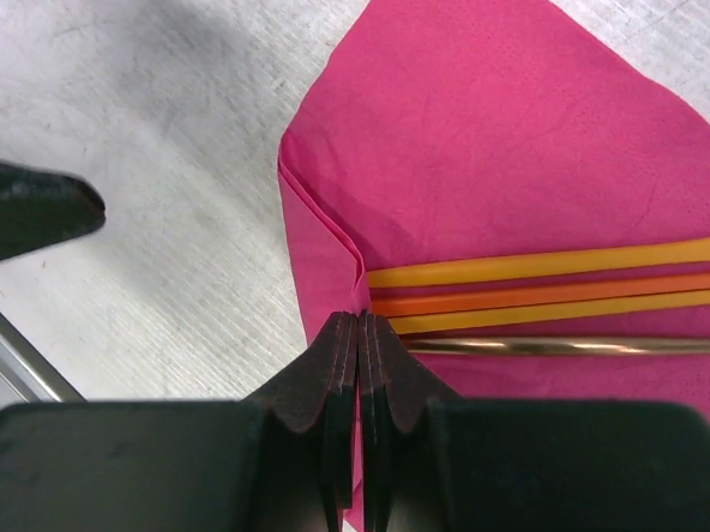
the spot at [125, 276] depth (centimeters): 21.8
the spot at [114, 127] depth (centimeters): 20.6
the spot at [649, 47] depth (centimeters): 14.6
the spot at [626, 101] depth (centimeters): 14.8
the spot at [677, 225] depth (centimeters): 14.9
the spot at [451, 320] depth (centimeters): 17.1
